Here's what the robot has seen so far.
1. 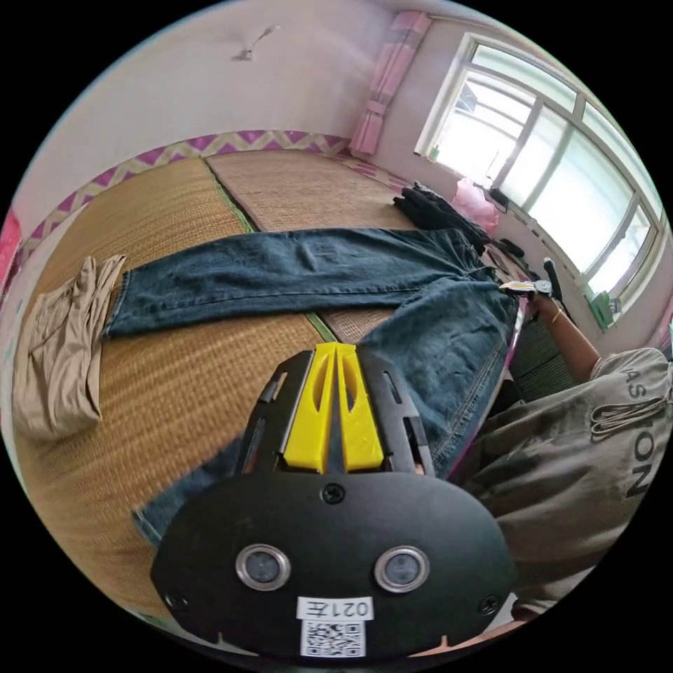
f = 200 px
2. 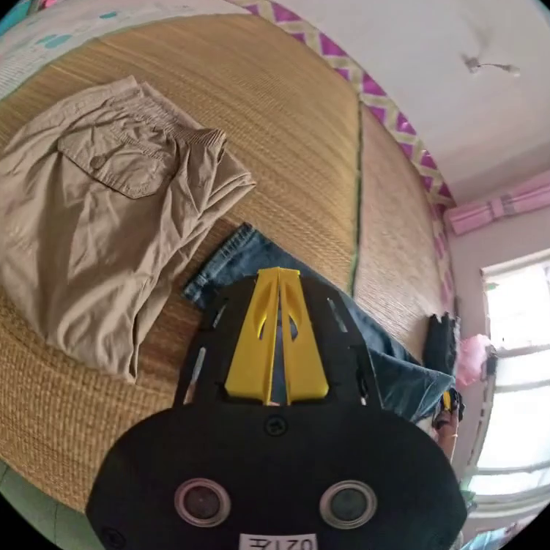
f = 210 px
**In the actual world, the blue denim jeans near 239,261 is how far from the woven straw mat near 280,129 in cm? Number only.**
59.5

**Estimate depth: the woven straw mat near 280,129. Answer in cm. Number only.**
70.3

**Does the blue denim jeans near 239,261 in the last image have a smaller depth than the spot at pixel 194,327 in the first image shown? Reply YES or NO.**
NO

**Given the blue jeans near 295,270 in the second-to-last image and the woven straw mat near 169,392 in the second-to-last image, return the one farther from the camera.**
blue jeans

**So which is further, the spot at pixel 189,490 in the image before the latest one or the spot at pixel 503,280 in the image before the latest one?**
spot at pixel 503,280 in the image before the latest one

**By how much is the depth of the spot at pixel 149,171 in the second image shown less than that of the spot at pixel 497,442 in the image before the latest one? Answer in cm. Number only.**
17.2

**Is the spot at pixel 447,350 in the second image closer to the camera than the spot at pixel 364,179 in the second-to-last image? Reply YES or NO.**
YES

